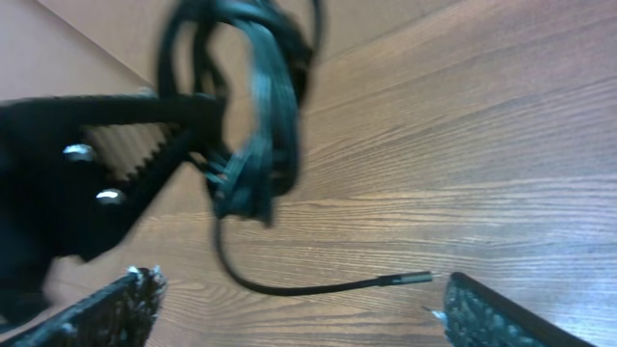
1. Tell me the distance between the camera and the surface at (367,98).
58.2 cm or so.
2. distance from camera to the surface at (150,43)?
Roughly 83.1 cm.
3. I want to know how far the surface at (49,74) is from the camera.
It's about 84.3 cm away.
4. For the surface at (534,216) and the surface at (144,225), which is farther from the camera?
The surface at (144,225) is further.
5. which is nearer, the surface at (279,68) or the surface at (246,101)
The surface at (279,68), it seems.
